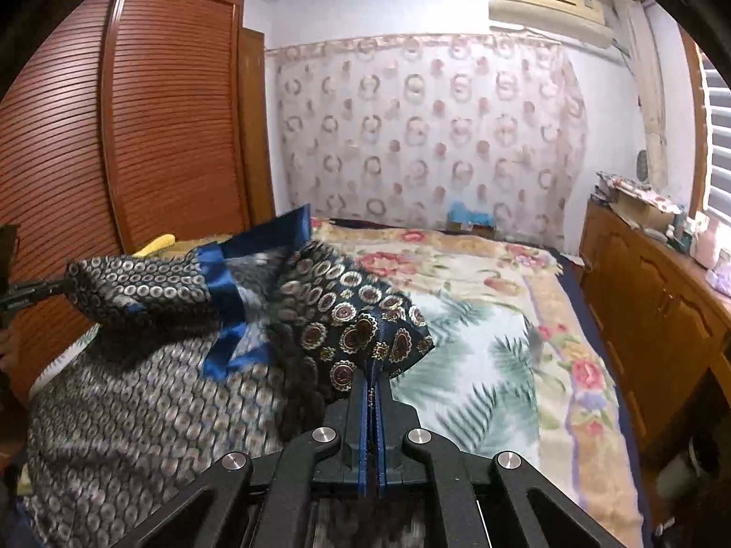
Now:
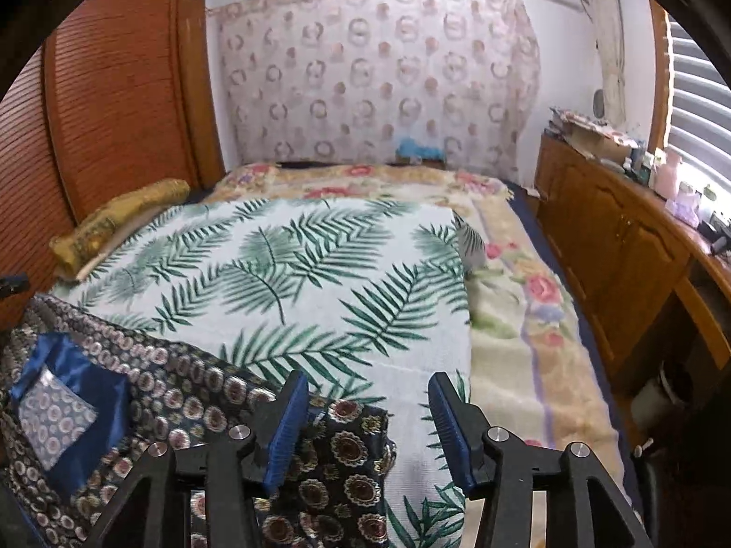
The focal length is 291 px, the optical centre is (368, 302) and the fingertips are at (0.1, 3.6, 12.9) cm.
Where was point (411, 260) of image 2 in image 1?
[490, 381]
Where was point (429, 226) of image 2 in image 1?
[504, 338]
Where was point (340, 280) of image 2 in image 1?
[424, 402]
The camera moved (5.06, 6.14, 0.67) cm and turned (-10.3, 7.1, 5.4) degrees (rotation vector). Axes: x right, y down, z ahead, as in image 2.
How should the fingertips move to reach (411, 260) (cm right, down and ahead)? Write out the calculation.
Match in image 1: (490, 381)
Lens distortion: too large to triangulate
Depth by eye ≈ 28.2 cm
Right of the camera ≈ 4.3 cm
Down from the camera ≈ -4.2 cm
Offset = (right, down, depth) - fingertips = (4.3, -4.2, 28.2) - (0.1, 3.6, 12.9) = (4.2, -7.8, 15.3) cm
Is that point where the fingertips would close? no
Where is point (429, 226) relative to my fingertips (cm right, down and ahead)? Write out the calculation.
Match in image 1: (504, 338)
Lens distortion: too large to triangulate
Depth by eye ≈ 33.2 cm
Right of the camera ≈ 7.3 cm
Down from the camera ≈ -9.1 cm
Offset = (right, down, depth) - fingertips = (7.3, -9.1, 33.2) - (0.1, 3.6, 12.9) = (7.2, -12.7, 20.3) cm
Is that point where the fingertips would close? no
